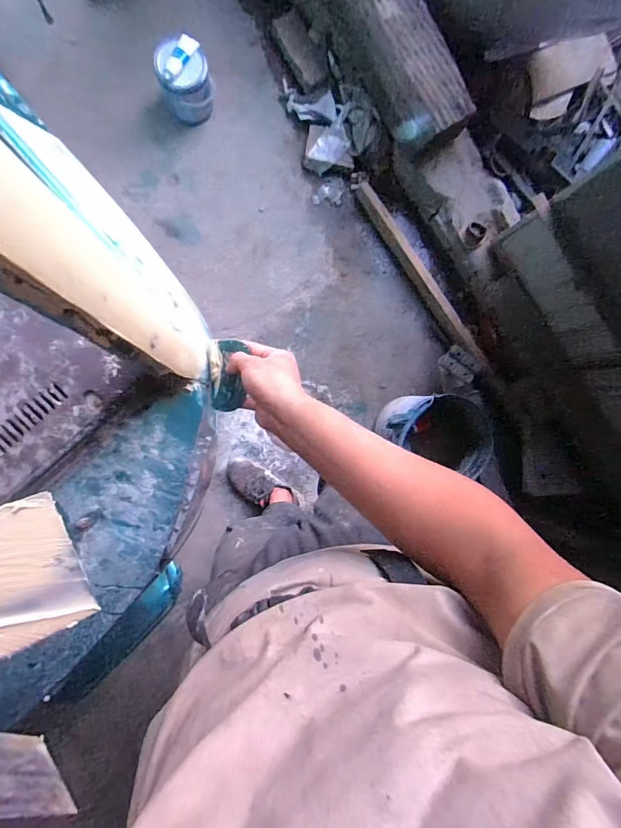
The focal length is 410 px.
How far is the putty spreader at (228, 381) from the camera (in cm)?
54.8
